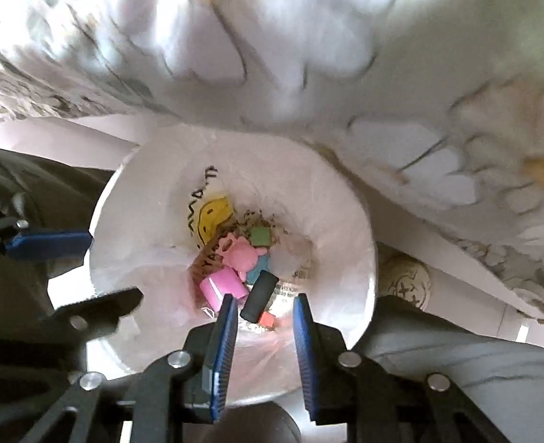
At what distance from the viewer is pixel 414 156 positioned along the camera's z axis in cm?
7.5

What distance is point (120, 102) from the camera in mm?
132

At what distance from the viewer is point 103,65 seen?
0.300ft

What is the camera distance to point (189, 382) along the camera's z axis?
0.221 feet

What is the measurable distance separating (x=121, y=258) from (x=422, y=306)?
0.450 meters

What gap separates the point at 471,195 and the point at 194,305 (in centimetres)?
41.4

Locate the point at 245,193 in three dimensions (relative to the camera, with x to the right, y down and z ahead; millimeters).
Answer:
(-35, -37, 388)

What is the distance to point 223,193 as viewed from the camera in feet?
1.255

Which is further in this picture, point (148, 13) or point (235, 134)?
point (235, 134)

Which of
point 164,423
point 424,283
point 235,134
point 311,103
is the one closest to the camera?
point 164,423

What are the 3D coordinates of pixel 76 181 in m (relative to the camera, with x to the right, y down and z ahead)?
(-0.286, -0.062, 0.360)

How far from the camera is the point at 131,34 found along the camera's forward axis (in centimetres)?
7.2

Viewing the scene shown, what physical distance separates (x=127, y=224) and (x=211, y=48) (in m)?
0.255

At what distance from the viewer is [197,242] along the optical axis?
0.427 meters

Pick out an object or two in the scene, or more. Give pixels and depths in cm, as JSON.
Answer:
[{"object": "yellow smiley wrapper", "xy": [213, 211], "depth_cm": 41.5}]

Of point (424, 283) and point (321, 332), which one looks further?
point (424, 283)

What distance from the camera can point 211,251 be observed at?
18.84 inches

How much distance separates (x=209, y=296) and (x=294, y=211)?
19.2 cm
